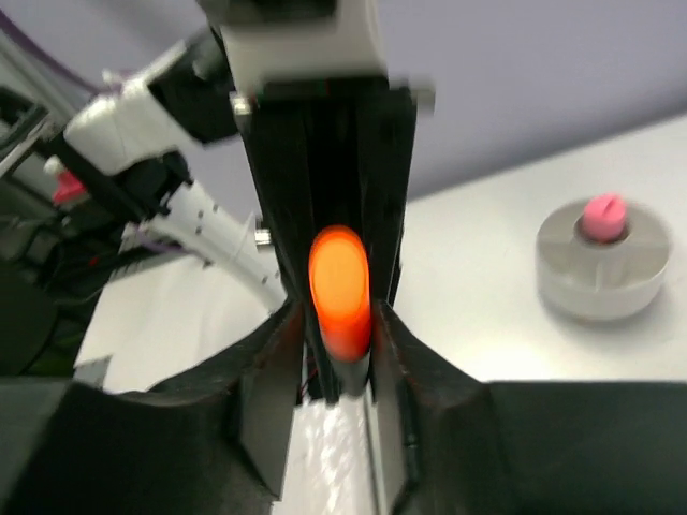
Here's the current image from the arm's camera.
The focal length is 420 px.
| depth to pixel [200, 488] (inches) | 2.2 |
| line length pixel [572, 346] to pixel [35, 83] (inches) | 31.6 |
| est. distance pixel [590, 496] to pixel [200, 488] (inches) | 1.9 |
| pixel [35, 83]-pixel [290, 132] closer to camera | pixel [290, 132] |
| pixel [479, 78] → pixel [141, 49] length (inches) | 20.0 |
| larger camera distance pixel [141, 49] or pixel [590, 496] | pixel [141, 49] |
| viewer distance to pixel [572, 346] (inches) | 21.4 |
